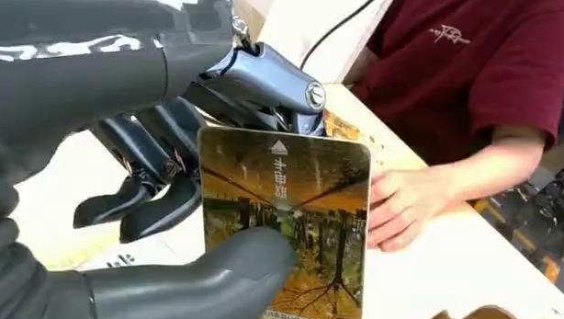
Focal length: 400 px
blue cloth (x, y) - no blue cloth in this image
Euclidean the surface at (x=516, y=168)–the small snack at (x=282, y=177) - not in frame
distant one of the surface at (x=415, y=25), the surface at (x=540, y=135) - the surface at (x=415, y=25)
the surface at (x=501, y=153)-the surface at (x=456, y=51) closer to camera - the surface at (x=501, y=153)
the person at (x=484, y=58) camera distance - 22.9 inches
